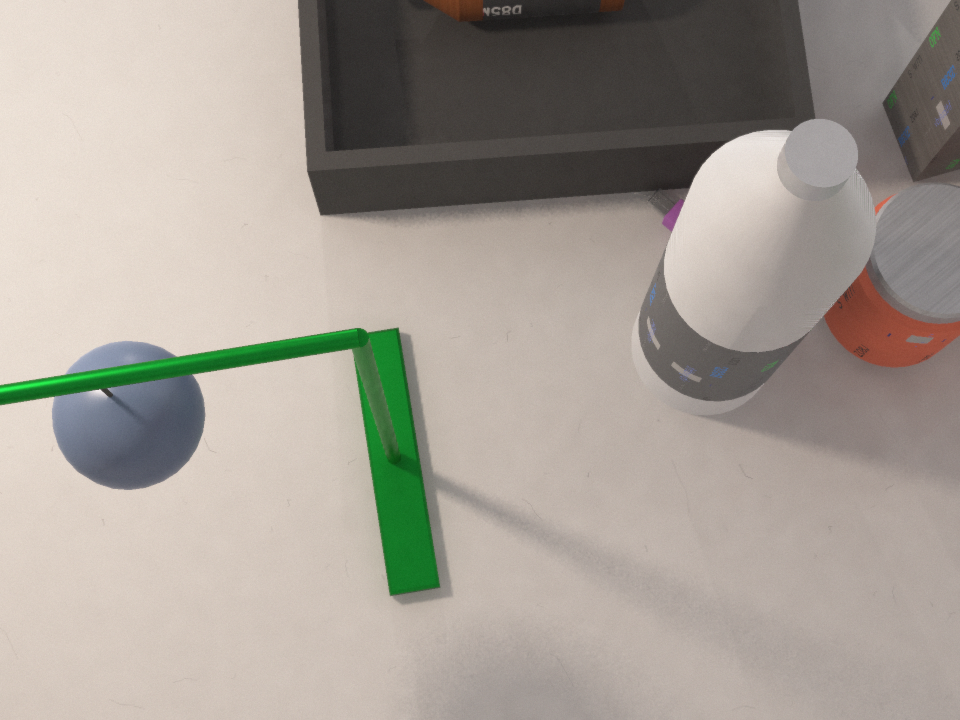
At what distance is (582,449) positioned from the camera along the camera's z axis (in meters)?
0.867

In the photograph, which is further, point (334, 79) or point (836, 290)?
point (334, 79)

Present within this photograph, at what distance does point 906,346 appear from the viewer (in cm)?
82.7

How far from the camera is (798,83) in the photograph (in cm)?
84.5

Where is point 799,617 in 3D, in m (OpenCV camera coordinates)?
(0.189, 0.152, 0.843)

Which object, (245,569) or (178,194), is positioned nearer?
(245,569)

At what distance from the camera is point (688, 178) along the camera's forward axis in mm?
891

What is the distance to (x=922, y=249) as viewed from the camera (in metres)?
0.787

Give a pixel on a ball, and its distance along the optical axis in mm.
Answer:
(129,422), 606 mm

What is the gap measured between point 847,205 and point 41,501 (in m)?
0.510

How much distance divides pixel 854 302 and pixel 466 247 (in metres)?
0.240

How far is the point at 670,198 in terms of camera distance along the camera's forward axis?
2.938 ft

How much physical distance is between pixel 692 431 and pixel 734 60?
9.75 inches

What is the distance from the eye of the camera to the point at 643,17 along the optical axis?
934 millimetres

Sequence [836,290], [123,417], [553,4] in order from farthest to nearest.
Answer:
[553,4] > [836,290] > [123,417]

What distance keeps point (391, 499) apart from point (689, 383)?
0.620 ft

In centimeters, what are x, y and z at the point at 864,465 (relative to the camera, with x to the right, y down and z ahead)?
(23.4, 6.4, 86.6)

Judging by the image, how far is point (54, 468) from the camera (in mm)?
862
